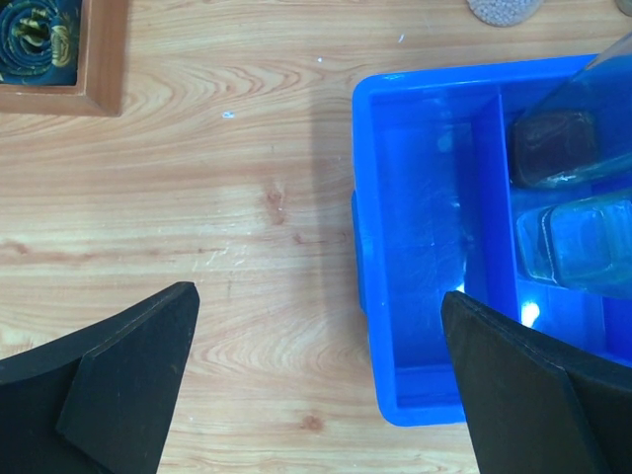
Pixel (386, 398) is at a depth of 9.4 in.
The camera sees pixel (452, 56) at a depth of 12.8 in.
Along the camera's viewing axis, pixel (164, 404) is 4.7 in out.
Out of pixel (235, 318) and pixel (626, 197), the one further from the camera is pixel (235, 318).
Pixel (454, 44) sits 12.8 in from the camera.
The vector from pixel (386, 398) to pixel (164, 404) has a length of 5.9 in.
